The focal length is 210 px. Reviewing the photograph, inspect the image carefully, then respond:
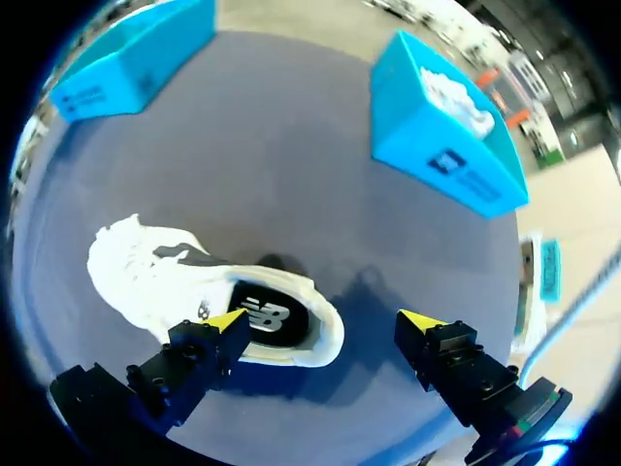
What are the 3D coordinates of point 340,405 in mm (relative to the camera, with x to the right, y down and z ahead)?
(23, 238, 221)

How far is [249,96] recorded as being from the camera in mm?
254

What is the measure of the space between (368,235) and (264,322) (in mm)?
175

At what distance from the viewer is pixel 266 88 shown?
26.5 cm

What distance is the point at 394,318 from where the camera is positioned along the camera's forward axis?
0.269 metres

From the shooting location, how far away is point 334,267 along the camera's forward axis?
253mm

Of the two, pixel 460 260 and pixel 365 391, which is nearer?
pixel 365 391

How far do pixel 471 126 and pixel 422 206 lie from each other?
0.262m

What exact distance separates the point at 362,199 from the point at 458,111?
32.1 centimetres

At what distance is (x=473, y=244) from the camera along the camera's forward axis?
36.0 centimetres

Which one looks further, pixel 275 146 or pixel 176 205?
pixel 275 146

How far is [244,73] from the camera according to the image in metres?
0.257

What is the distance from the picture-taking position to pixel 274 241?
0.235 m

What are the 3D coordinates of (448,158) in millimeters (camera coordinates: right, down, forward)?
(189, -121, 251)

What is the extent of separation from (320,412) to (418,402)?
0.197 meters

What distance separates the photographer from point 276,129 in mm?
259

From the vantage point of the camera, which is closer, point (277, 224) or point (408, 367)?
point (277, 224)
